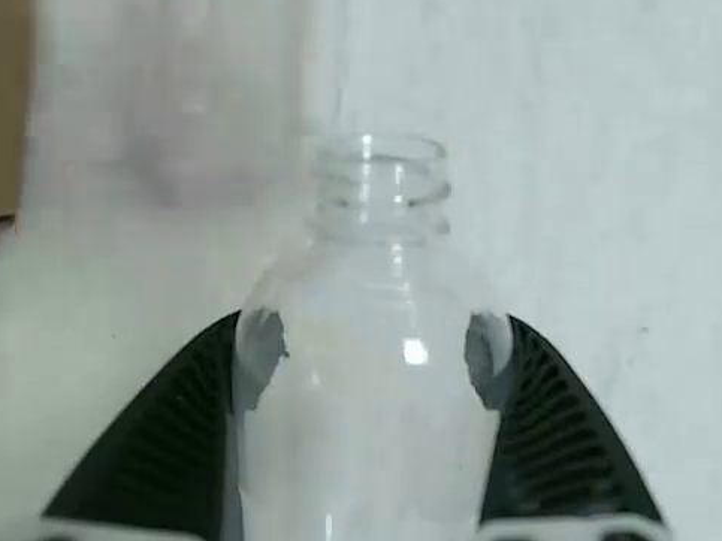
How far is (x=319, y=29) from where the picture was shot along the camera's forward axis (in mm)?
173

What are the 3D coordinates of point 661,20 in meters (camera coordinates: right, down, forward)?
(0.080, -0.067, 0.176)

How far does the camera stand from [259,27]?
172mm

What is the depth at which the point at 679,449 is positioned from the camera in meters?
0.193

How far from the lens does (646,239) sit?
0.184m

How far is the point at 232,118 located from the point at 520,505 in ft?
0.408

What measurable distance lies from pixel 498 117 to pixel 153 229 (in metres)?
0.096

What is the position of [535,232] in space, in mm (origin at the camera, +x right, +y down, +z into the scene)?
(48, -10, 183)

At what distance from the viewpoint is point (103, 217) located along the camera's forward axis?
0.585 feet

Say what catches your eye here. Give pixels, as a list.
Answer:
- clear bottle (362, 404)

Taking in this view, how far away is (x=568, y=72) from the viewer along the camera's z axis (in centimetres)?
17.6

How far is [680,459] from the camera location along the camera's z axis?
0.636ft

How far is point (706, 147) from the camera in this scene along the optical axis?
0.182m

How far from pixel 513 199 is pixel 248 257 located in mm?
73
